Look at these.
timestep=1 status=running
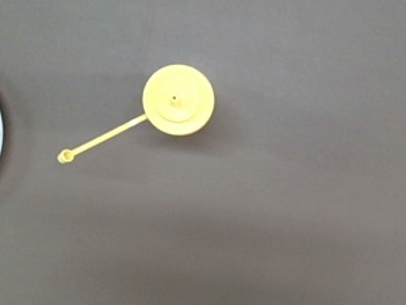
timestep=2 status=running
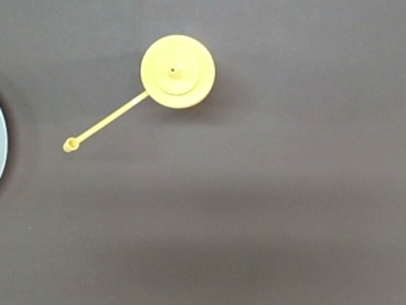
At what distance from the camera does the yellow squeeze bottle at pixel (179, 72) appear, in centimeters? 43.4 cm
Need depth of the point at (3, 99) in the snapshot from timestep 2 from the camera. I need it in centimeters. 60.7 cm
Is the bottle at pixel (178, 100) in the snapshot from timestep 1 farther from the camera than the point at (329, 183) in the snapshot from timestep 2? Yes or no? No
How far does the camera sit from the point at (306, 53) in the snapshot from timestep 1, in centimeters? 61.4 cm
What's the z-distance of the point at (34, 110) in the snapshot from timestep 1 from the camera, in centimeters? 61.9 cm
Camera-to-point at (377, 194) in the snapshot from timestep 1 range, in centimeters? 62.7 cm
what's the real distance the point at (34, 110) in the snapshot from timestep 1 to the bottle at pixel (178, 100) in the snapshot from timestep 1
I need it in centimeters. 24.4 cm
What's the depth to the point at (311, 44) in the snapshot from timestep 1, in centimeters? 61.3 cm
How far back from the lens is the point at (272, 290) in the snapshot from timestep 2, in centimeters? 63.4 cm
